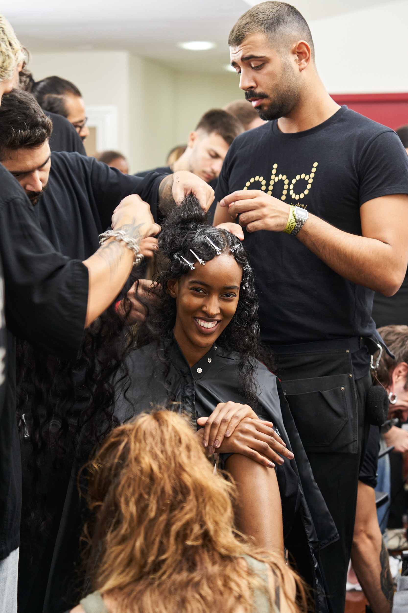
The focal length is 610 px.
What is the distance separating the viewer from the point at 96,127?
6.93 m

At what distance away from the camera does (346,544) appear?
6.19 feet

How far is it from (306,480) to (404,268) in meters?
0.68

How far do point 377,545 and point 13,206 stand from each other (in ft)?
5.69

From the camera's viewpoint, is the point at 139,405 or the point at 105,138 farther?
the point at 105,138

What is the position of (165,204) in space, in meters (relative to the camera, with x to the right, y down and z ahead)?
(-0.12, -0.31, 1.86)

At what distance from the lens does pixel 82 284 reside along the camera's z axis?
43.9 inches

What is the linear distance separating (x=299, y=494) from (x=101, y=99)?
609 centimetres

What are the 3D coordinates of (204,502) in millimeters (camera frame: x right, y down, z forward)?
(0, 322, 1011)

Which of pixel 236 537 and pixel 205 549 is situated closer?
pixel 205 549

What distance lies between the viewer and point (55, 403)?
1.68m

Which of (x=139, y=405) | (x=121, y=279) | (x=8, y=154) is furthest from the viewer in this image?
(x=139, y=405)

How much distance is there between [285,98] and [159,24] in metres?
4.37

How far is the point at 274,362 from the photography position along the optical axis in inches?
75.2

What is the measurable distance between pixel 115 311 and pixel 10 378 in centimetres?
66

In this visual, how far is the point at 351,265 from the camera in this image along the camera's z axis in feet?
5.68

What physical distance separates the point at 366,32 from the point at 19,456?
4567 millimetres

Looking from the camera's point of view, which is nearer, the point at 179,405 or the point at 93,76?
the point at 179,405

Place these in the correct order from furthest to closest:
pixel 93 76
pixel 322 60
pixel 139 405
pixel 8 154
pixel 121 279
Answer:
pixel 93 76 → pixel 322 60 → pixel 139 405 → pixel 8 154 → pixel 121 279

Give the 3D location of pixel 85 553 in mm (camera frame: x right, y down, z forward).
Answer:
(-267, 557, 1387)

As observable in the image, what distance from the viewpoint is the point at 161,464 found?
3.33ft

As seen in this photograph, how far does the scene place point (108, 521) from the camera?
1.07 meters

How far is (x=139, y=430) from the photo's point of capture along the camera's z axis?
3.48ft
